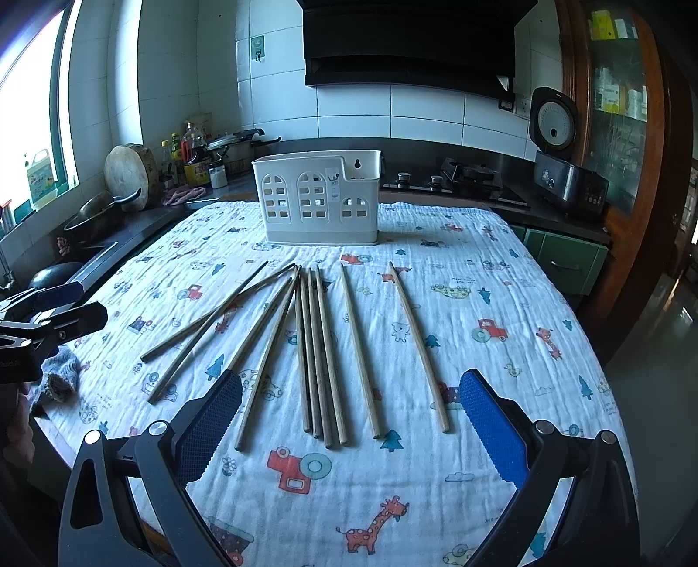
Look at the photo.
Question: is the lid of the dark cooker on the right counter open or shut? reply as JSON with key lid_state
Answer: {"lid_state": "open"}

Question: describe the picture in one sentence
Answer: Several thin wooden sticks lie on a table covered with a printed cloth, with a white plastic basket behind them and robot gripper jaws in the foreground.

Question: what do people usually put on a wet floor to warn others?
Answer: a caution sign

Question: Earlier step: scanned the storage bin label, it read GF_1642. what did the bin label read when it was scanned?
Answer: The bin label read GF_1642.

Question: Estimate the camera's range to the rice cooker seen at 563,175. Give it in cm. Just the number.
Answer: 64.2

Question: What's the z-distance of the point at 219,370 from the camera? Give it in cm. Just the number.
Answer: 23.2

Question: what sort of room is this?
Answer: a kitchen

